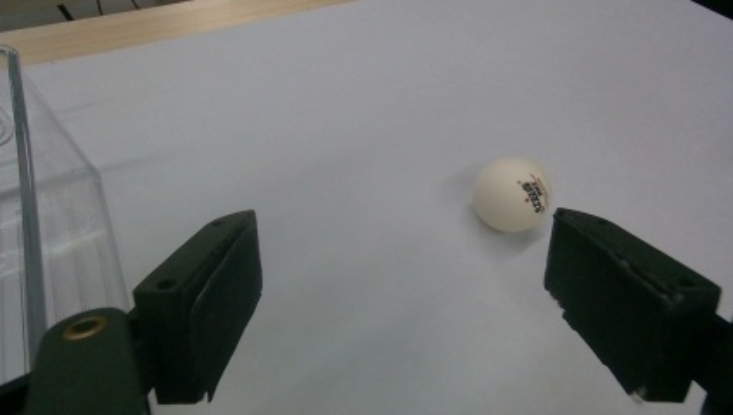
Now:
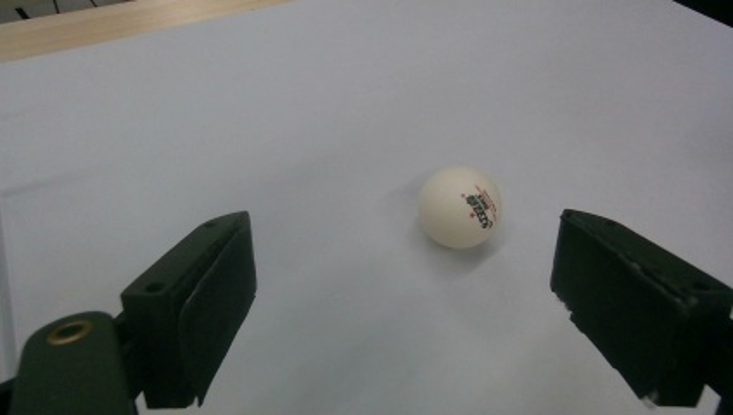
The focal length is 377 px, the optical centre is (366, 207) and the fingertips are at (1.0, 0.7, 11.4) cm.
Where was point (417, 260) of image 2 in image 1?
[470, 242]
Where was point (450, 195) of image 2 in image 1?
[507, 182]
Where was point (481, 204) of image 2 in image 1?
[535, 191]
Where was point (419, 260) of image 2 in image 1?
[469, 244]
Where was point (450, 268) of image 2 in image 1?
[500, 251]
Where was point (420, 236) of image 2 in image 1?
[474, 220]
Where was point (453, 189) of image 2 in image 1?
[510, 176]
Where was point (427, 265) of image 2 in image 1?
[480, 247]
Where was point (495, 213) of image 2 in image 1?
[547, 199]
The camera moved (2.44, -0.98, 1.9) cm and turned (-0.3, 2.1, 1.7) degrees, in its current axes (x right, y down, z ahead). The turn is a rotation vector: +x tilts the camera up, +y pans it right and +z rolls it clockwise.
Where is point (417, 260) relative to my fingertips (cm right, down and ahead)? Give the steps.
Same point in image 1: (470, 242)
Lens distortion: small
With the camera's turn undone = (470, 242) rotated by (0.3, -2.1, -1.7) degrees = (456, 237)
Parallax in x = 456 - 417 = 39 px
Pixels from centre = 456 - 366 = 90 px
Depth = (focal length · move right - pixels from centre · move ahead) / parallax = (377 · 2.44 - 90 · 1.9) / 39 = (919.88 - 171) / 39 = 748.88 / 39 = 19.2 cm
Right of the camera = (x - centre x) · depth / focal length = (417 - 366) · 19.2 / 377 = 2.6 cm
Down from the camera = (y - centre y) · depth / focal length = (260 - 207) · 19.2 / 377 = 2.7 cm
From the fingertips = (right, down, depth) - fingertips = (2.6, 2.7, 19.2) - (1.0, 0.7, 11.4) = (1.6, 2.0, 7.8) cm
Would the fingertips close on that exact spot? no
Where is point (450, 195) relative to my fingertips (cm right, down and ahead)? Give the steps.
Same point in image 1: (507, 182)
Lens distortion: small
With the camera's turn undone = (507, 182) rotated by (0.3, -2.1, -1.7) degrees = (491, 176)
Parallax in x = 491 - 450 = 41 px
Pixels from centre = 491 - 366 = 125 px
Depth = (focal length · move right - pixels from centre · move ahead) / parallax = (377 · 2.44 - 125 · 1.9) / 41 = (919.88 - 237.5) / 41 = 682.38 / 41 = 16.6 cm
Right of the camera = (x - centre x) · depth / focal length = (450 - 366) · 16.6 / 377 = 3.7 cm
Down from the camera = (y - centre y) · depth / focal length = (195 - 207) · 16.6 / 377 = -0.5 cm
From the fingertips = (right, down, depth) - fingertips = (3.7, -0.5, 16.6) - (1.0, 0.7, 11.4) = (2.7, -1.2, 5.2) cm
Would the fingertips close on that exact spot? no
